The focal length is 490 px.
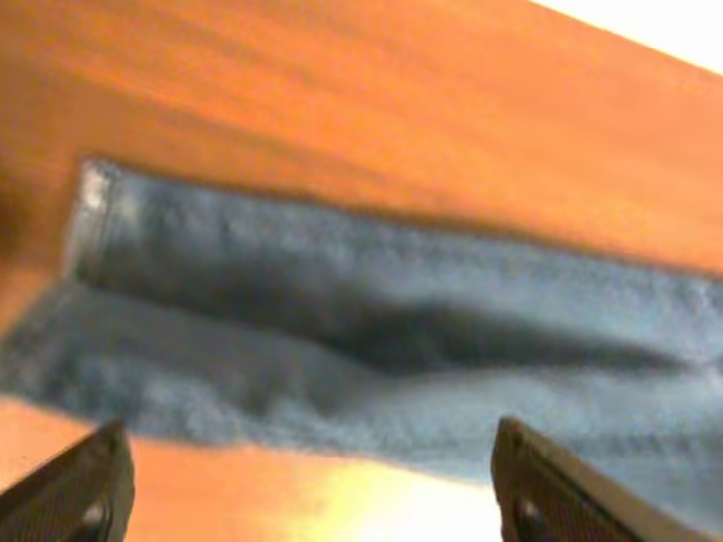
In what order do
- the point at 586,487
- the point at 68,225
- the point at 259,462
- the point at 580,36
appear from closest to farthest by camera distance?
the point at 586,487 → the point at 68,225 → the point at 259,462 → the point at 580,36

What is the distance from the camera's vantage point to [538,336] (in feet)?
1.204

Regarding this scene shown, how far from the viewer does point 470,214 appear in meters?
0.348

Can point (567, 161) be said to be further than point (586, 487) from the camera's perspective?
Yes

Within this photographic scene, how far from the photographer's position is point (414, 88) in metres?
0.332

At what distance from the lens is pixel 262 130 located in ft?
1.006

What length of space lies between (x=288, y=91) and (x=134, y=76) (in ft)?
0.309

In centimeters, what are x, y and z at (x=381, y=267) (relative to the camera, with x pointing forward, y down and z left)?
(33.4, -0.3, -1.3)

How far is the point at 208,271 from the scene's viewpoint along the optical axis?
0.983ft

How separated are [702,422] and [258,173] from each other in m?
0.389

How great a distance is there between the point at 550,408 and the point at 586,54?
25.5 cm

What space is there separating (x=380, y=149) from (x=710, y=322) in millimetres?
295

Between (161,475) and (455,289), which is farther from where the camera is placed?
(455,289)

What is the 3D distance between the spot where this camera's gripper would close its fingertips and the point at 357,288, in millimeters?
236

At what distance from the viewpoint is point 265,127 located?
30.7 cm

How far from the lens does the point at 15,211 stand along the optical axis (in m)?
0.270

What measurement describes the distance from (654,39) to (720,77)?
64mm

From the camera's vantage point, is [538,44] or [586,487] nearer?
[586,487]

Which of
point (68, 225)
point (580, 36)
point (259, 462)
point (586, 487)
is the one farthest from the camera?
point (580, 36)

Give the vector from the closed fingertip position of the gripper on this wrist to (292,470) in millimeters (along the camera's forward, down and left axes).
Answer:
(229, 100, 36)

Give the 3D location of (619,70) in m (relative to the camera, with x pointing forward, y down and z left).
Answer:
(0.372, -0.146, -0.187)

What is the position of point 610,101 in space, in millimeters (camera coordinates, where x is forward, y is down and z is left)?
(371, -123, -180)

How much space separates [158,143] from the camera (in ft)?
0.951

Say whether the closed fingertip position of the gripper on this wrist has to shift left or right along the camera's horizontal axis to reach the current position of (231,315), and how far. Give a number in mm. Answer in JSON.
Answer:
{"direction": "left", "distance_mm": 73}

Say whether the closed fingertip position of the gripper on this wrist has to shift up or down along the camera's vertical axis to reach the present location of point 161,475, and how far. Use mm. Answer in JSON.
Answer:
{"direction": "down", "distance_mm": 97}

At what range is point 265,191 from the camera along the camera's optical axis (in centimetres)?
30.9

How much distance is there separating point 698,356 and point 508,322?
0.543 ft
